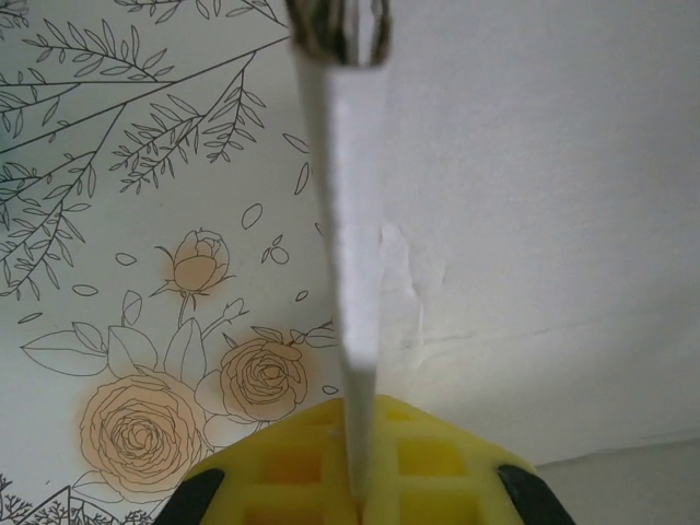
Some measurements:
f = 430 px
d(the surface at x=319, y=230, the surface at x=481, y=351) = 2.3 inches
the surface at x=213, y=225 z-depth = 4.9 inches
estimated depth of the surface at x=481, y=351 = 4.9 inches
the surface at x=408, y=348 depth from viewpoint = 4.9 inches
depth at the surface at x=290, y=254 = 4.9 inches
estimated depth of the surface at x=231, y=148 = 4.8 inches
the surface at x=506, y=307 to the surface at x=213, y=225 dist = 3.5 inches
